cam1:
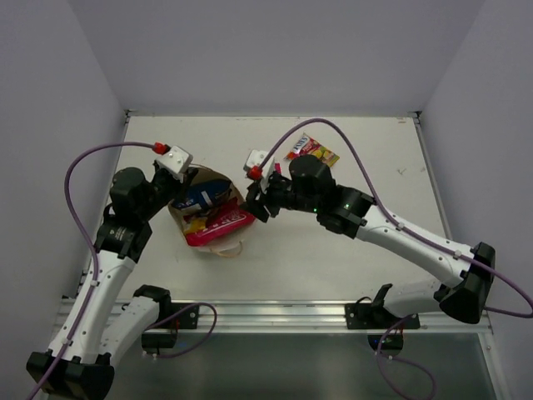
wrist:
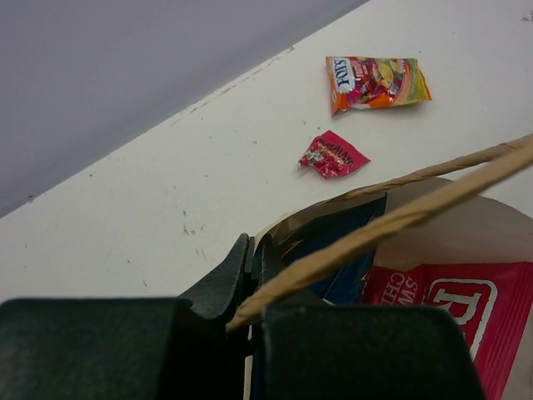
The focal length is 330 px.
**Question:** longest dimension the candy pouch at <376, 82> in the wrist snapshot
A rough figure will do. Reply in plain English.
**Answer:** Around 6 in long.

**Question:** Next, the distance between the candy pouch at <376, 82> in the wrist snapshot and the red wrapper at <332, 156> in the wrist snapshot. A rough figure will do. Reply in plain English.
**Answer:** Estimated: 6 in.

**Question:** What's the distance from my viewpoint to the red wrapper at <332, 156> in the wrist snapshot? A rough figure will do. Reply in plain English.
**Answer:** Close to 19 in.

